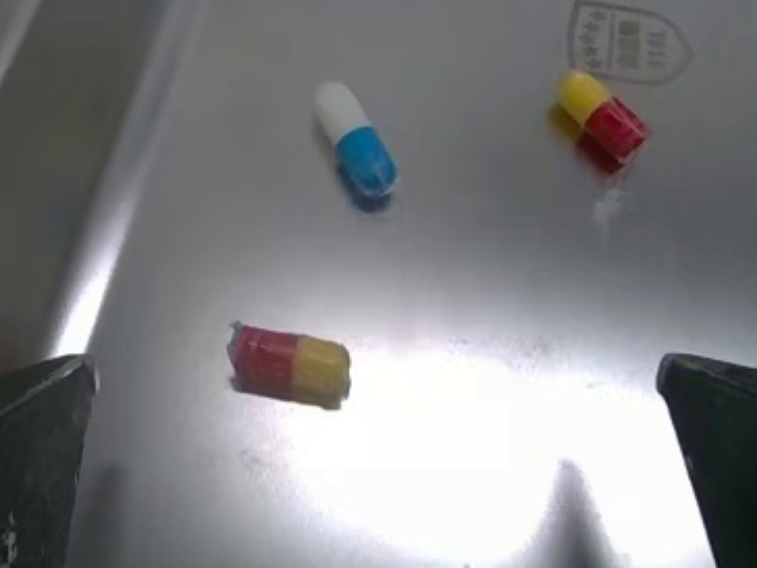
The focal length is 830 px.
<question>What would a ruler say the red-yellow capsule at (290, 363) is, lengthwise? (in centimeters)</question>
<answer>Taking its longest dimension, the red-yellow capsule at (290, 363) measures about 1.9 cm.</answer>
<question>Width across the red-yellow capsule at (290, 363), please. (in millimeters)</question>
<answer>The true width of the red-yellow capsule at (290, 363) is 11 mm.</answer>
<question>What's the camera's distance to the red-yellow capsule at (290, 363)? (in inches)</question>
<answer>In camera coordinates, the red-yellow capsule at (290, 363) has a depth of 5.0 in.</answer>
